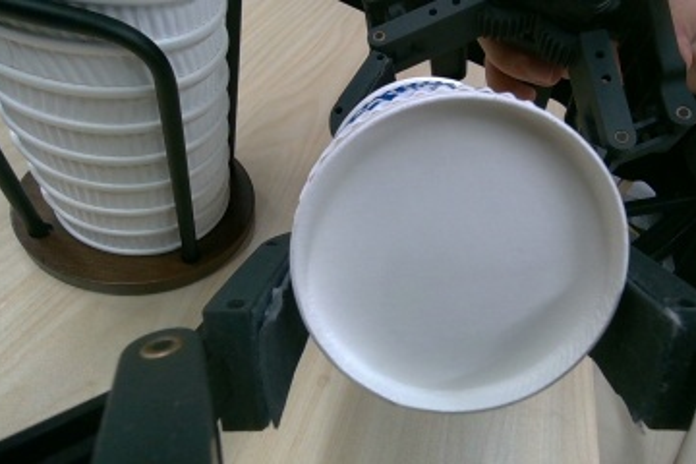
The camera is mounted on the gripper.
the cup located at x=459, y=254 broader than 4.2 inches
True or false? False
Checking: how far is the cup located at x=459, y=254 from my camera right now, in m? Roughly 0.074 metres from the viewpoint.
